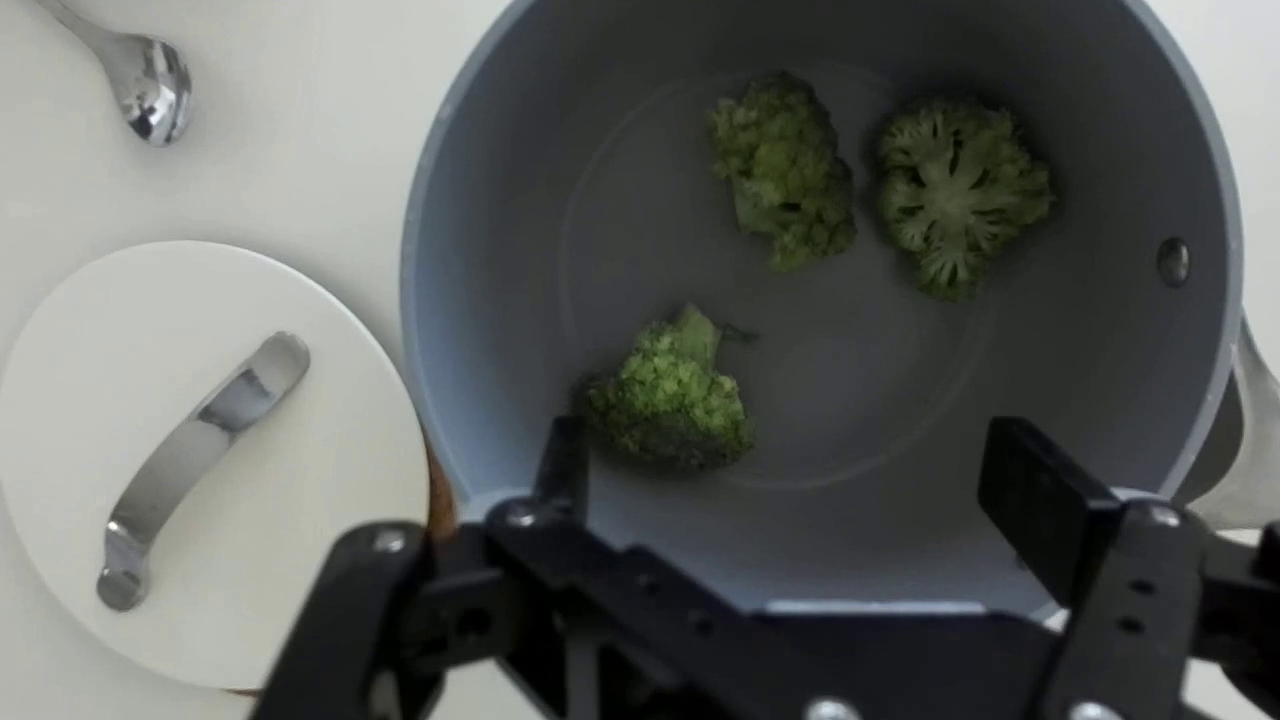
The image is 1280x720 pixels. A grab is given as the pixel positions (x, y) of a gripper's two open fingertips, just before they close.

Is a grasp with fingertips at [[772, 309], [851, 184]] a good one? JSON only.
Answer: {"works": false, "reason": "slips"}

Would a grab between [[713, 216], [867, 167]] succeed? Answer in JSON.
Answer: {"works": true}

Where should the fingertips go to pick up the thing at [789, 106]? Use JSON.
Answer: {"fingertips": [[699, 214], [870, 137]]}

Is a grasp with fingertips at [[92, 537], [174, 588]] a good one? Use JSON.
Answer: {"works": false, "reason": "slips"}

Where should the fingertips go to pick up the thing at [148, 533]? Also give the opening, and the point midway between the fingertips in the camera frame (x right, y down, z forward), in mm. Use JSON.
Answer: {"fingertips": [[154, 428], [235, 497]], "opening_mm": 45, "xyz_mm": [-190, 43, 310]}

